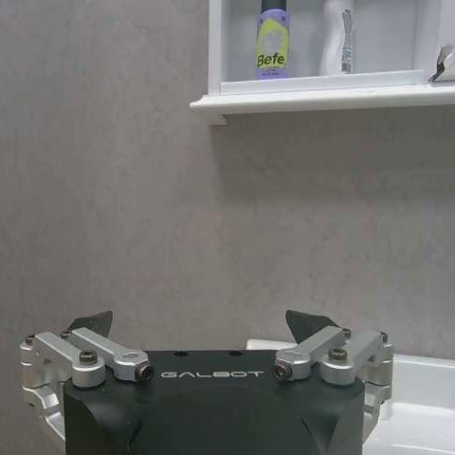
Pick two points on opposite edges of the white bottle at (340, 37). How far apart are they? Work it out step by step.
Physical span: about 3.4 cm
Edge pixels: (326, 37), (351, 38)
Span in the image = sqrt((351 - 326)^2 + (38 - 37)^2) = 25 px
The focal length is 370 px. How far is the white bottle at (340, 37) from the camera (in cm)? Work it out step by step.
Depth = focal length * physical span / span in the image = 370 * 3.4 / 25 = 50.3 cm
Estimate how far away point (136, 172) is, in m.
0.67
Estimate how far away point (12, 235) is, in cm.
74.8
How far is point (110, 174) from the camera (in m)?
0.68
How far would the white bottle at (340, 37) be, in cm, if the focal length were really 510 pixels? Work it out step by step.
Depth = focal length * physical span / span in the image = 510 * 3.4 / 25 = 69.4 cm
